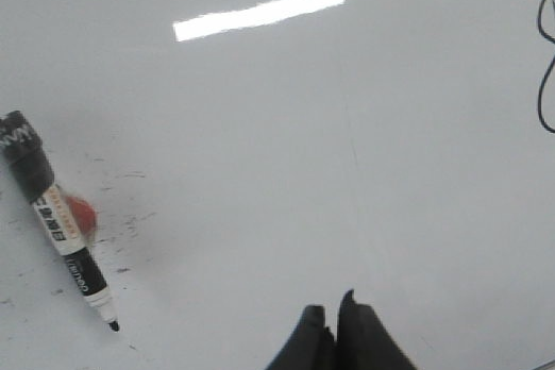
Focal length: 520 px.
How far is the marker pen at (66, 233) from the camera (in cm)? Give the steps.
Physical size ≈ 13.8 cm
Opposite edges: (6, 117), (117, 330)
Apparent size = √((117 - 6)² + (330 - 117)²) = 240 px
Depth = focal length × physical size / apparent size = 520 × 13.8 / 240 = 29.9 cm
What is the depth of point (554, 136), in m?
0.419
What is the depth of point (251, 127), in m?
0.341
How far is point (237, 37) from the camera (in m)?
0.322
